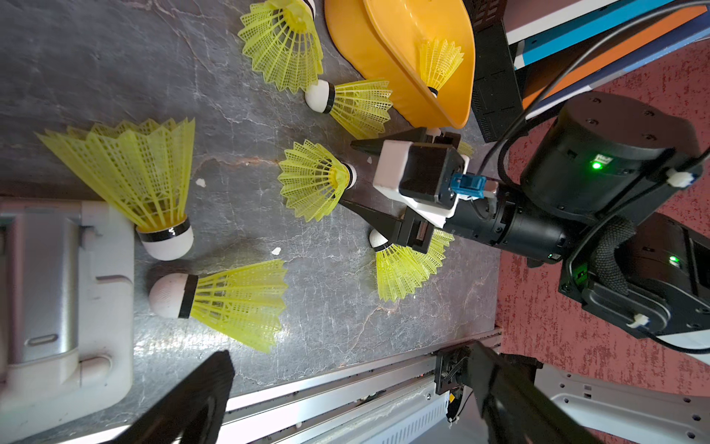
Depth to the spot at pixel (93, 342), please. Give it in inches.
Approx. 5.3 in
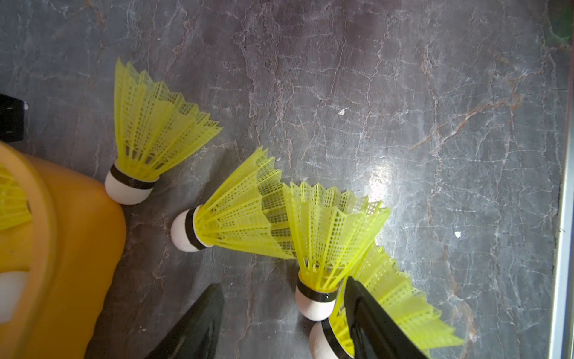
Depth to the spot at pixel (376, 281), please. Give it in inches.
Approx. 4.2 in
